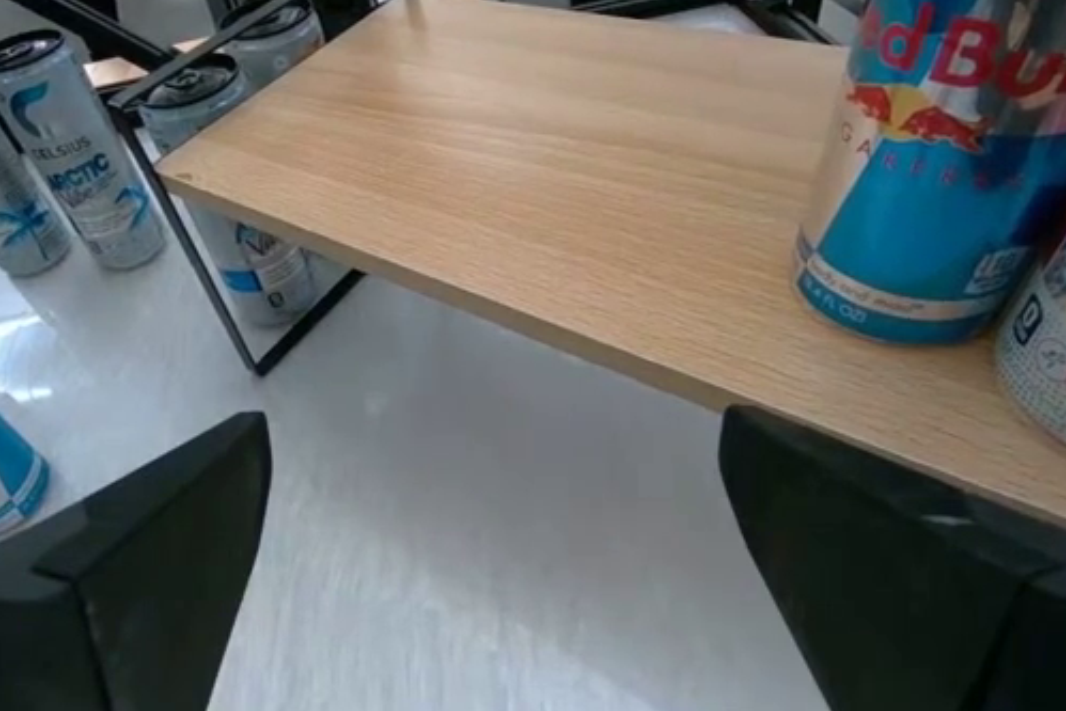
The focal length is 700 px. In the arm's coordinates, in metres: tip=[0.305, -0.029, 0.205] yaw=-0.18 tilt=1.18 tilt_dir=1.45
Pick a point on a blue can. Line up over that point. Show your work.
Blue can: at (945, 144)
Spot straight below the gripper: below the image
Error right in the image ~ 0.101 m
Error up in the image ~ 0.070 m
Image right, in the arm's axes = (cos(yaw), sin(yaw)) = (cos(-0.18), sin(-0.18)) = (0.984, -0.179)
Image up, in the arm's axes = (-sin(yaw), cos(yaw)) = (0.179, 0.984)
Move = error right * image right + error up * image up = 0.101 * (0.984, -0.179) + 0.070 * (0.179, 0.984) = (0.112, 0.051) m
Goal = tip + move = (0.305, -0.029) + (0.112, 0.051) = (0.417, 0.022) m
Distance to move = sqrt(0.112**2 + 0.051**2) = 0.123 m
Lined up before the move (within 0.02 m)? 0.123 >= 0.02, so no
